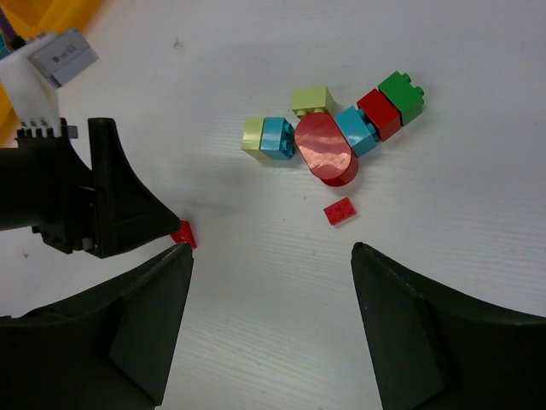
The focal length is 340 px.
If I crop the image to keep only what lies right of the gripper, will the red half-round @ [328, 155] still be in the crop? yes
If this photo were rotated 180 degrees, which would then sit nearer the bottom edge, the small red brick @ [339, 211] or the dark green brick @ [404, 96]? the dark green brick
